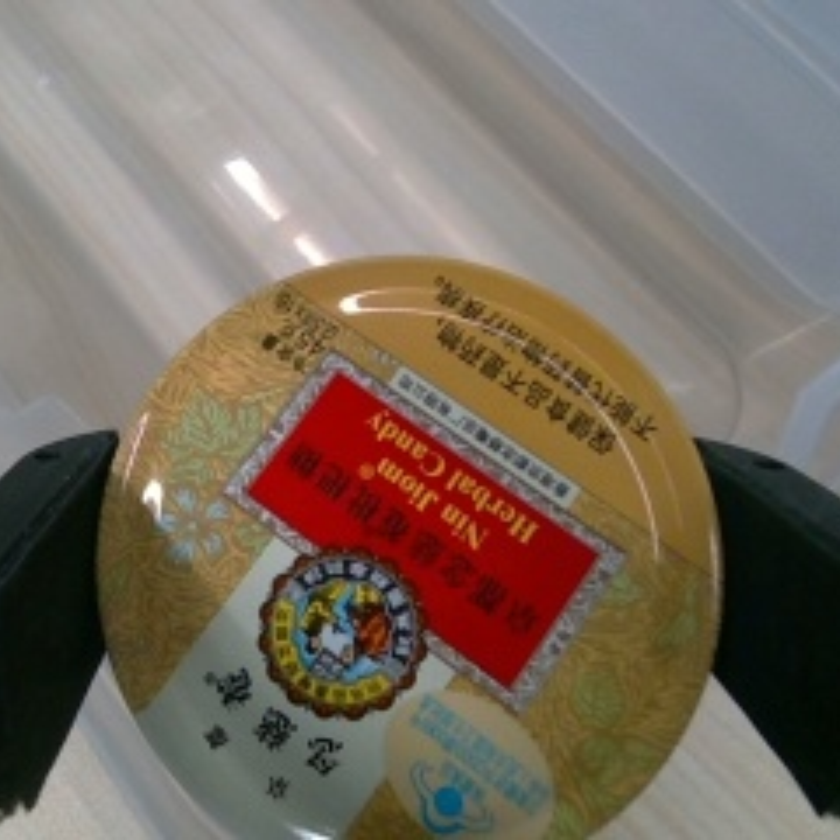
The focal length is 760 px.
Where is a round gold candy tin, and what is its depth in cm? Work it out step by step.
Location: (407, 572)
Opposite edges: (103, 547), (715, 547)
Apparent span = 715 − 103 = 612 px
True span ≈ 5.9 cm
Depth = focal length × true span ÷ apparent span = 760 × 5.9 ÷ 612 = 7.3 cm
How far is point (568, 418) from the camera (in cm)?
7.4
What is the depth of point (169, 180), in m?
0.249
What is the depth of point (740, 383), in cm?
22.9
